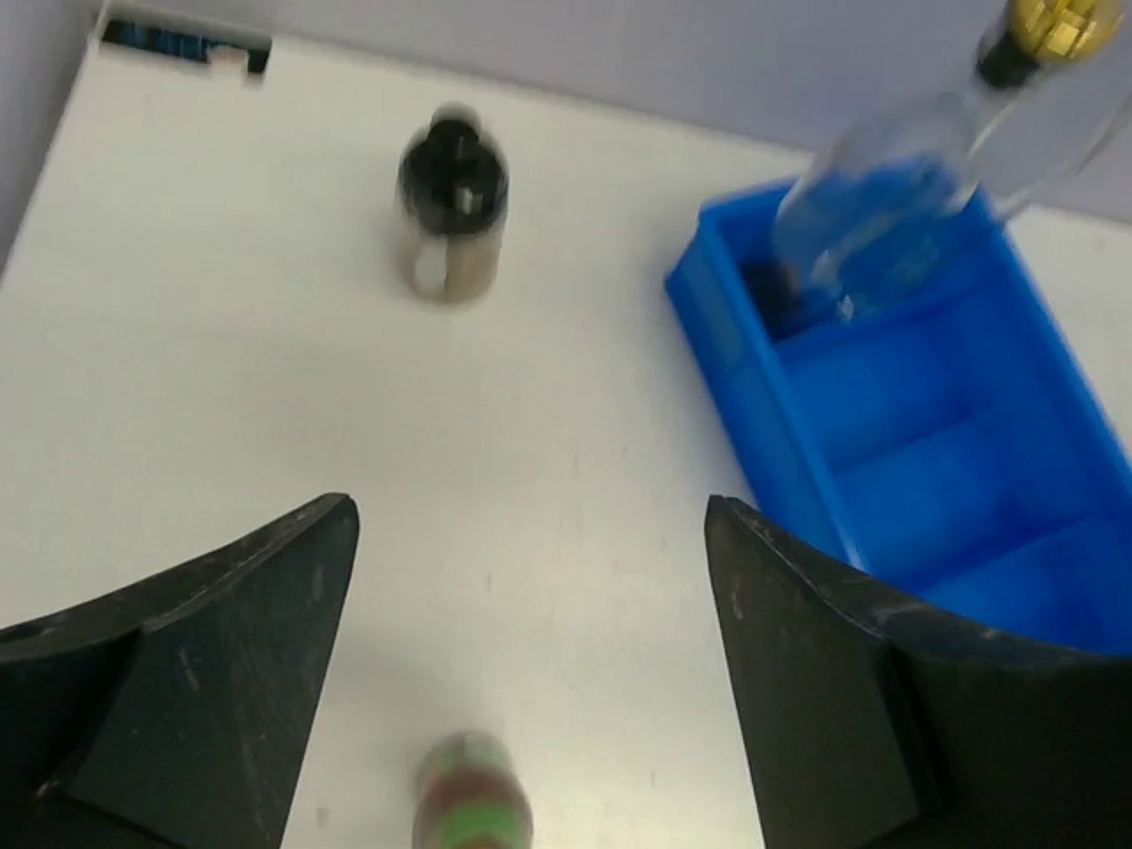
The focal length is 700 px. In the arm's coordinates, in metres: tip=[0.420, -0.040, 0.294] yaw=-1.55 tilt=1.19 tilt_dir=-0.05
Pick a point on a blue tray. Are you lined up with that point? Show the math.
Blue tray: pixel (929, 441)
Spot straight below the gripper: (461, 594)
Gap right in the picture ~ 0.311 m
Gap up in the picture ~ 0.107 m
Picture right, in the arm's axes = (cos(yaw), sin(yaw)) = (cos(-1.55), sin(-1.55)) = (0.021, -1.000)
Picture up, in the arm's axes = (-sin(yaw), cos(yaw)) = (1.000, 0.021)
Move = gap right * picture right + gap up * picture up = 0.311 * (0.021, -1.000) + 0.107 * (1.000, 0.021) = (0.114, -0.309) m
New position = tip + move = (0.420, -0.040) + (0.114, -0.309) = (0.534, -0.349) m
Length of the move = sqrt(0.114**2 + (-0.309)**2) = 0.329 m
Lined up (within 0.02 m)? 0.329 >= 0.02, so no
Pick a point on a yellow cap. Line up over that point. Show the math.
Yellow cap: pixel (1055, 30)
Spot straight below the gripper: (461, 594)
Gap right in the picture ~ 0.184 m
Gap up in the picture ~ 0.178 m
Picture right, in the arm's axes = (cos(yaw), sin(yaw)) = (cos(-1.55), sin(-1.55)) = (0.021, -1.000)
Picture up, in the arm's axes = (-sin(yaw), cos(yaw)) = (1.000, 0.021)
Move = gap right * picture right + gap up * picture up = 0.184 * (0.021, -1.000) + 0.178 * (1.000, 0.021) = (0.182, -0.180) m
New position = tip + move = (0.420, -0.040) + (0.182, -0.180) = (0.602, -0.220) m
Length of the move = sqrt(0.182**2 + (-0.180)**2) = 0.256 m
Lined up already (within 0.02 m)? 0.256 >= 0.02, so no
